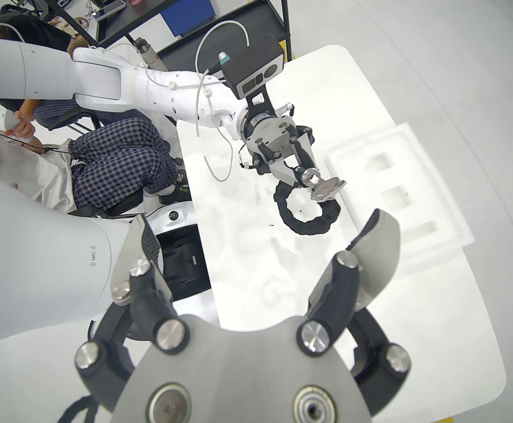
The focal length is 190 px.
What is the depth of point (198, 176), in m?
0.604
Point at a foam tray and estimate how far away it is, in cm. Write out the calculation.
Pixel: (425, 188)
Endpoints: (364, 134), (431, 264)
Apparent size = sqrt((431 - 364)^2 + (264 - 134)^2) = 146 px
True size ≈ 34.2 cm
Depth = focal length * true size / apparent size = 190 * 34.2 / 146 = 44.5 cm
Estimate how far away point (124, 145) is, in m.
0.832
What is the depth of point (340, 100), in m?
0.533
